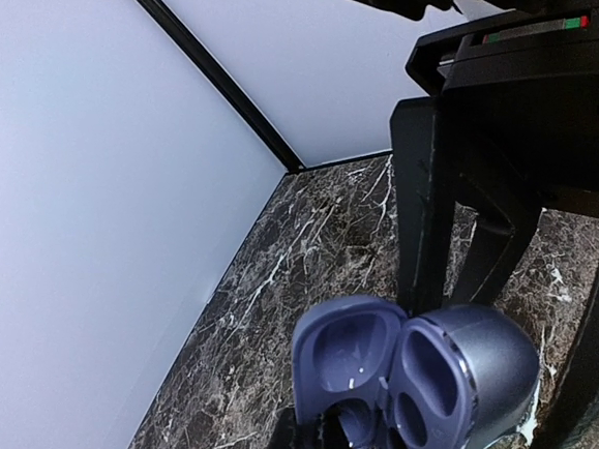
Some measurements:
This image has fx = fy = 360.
Q: What depth would a depth sensor at the camera report for the lid at column 350, row 354, in cm?
A: 8.5 cm
Q: What's the as-the-crow-flies distance from the lid at column 350, row 354 to the point at column 338, row 269, in cm?
A: 43.9 cm
Q: Please report how much more distance separates the camera from the point at column 185, row 91 than from the charging case at column 465, row 381. In cm, please.
A: 65.2 cm
Q: Tell me the distance from the viewpoint to the point at column 338, row 269. In cm, please.
A: 52.1 cm
